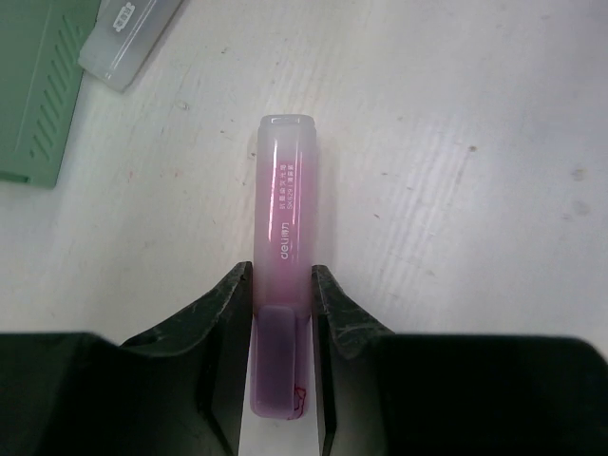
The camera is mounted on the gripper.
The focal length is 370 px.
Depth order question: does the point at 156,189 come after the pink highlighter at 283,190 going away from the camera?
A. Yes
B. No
A.
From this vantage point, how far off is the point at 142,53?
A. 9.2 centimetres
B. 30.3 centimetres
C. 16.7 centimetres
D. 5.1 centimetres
C.
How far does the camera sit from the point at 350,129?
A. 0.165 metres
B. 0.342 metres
A.
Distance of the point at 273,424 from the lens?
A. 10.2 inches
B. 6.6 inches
B.
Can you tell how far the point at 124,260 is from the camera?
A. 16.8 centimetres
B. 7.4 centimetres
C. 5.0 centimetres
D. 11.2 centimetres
A.
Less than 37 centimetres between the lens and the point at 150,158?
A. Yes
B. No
A.
